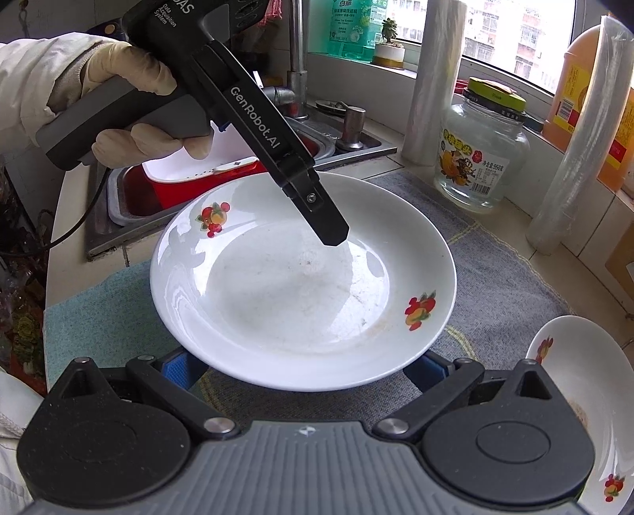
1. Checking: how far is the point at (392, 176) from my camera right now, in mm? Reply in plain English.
The range from the camera to the point at (392, 176) is 342 mm.
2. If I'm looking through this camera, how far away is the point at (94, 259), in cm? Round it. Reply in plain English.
The estimated depth of the point at (94, 259) from the camera is 24 cm.
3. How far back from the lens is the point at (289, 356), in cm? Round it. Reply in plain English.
The point at (289, 356) lies at roughly 13 cm from the camera.
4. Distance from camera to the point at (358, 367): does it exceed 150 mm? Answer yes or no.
No.
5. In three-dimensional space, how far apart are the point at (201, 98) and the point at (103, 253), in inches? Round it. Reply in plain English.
The direct distance between the point at (201, 98) and the point at (103, 253) works out to 8 in.
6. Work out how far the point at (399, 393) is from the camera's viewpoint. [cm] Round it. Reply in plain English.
The depth of the point at (399, 393) is 16 cm.
